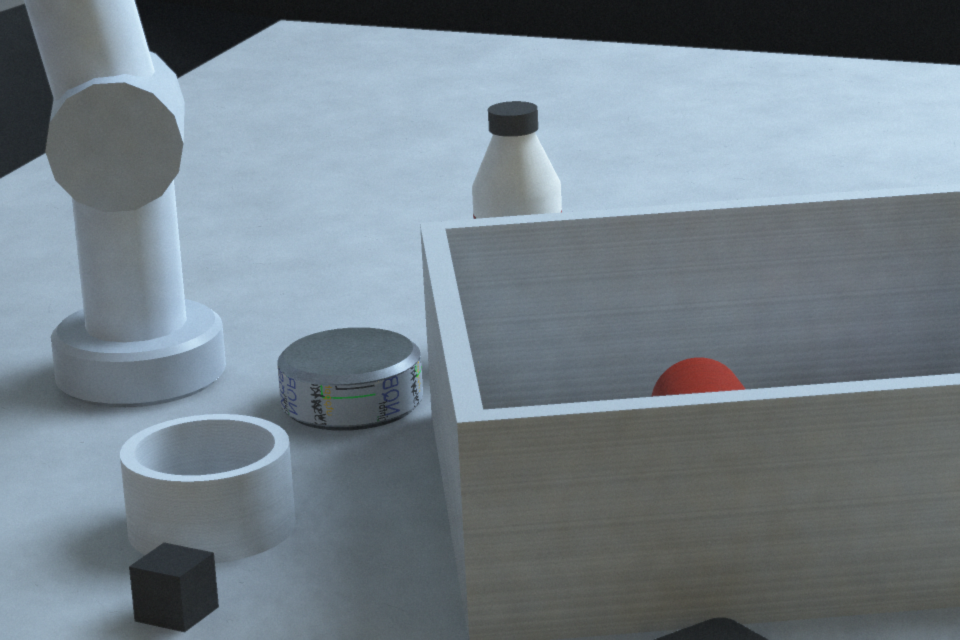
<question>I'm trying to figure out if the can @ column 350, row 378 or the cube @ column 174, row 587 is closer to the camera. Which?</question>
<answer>The cube.</answer>
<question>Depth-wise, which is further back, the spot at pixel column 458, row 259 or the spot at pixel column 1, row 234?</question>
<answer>The spot at pixel column 1, row 234.</answer>
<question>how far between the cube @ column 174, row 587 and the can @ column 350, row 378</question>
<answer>0.26 m.</answer>
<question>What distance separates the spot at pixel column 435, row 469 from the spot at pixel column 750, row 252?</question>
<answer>0.22 m.</answer>
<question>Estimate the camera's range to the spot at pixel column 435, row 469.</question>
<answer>1.65 m.</answer>
